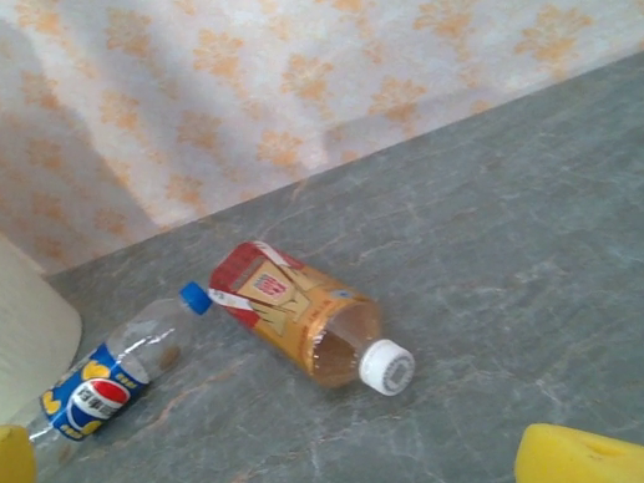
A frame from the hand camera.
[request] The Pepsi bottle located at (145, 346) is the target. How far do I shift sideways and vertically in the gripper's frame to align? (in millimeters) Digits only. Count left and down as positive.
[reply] 114, 183
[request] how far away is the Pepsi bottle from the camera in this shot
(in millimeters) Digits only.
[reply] 434
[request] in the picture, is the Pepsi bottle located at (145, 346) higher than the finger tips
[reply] yes
